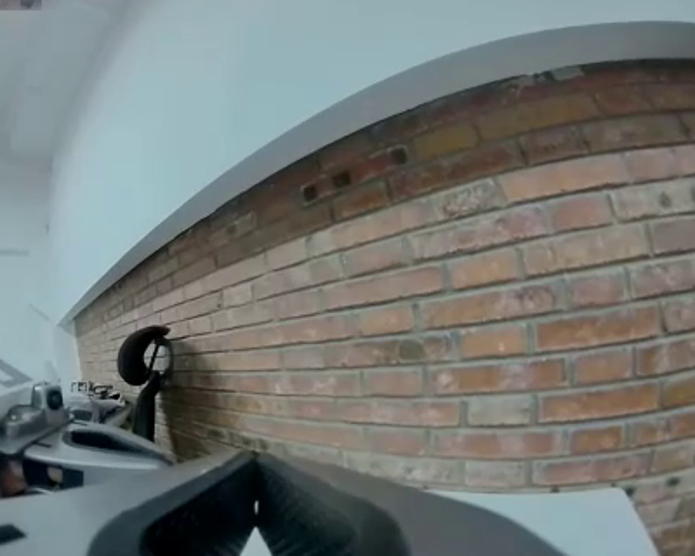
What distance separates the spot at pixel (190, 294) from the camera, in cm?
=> 70.5 cm
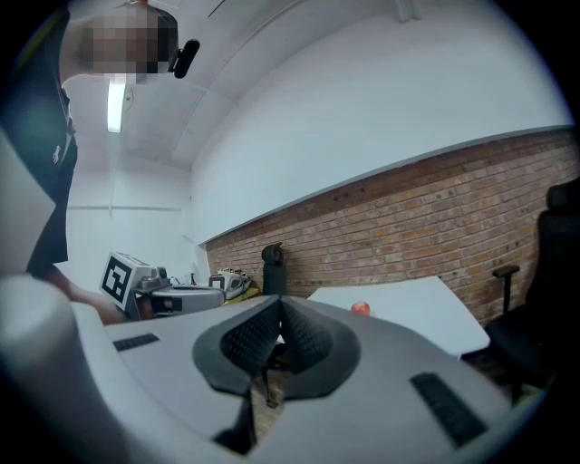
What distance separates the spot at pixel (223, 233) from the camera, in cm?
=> 159.8 cm
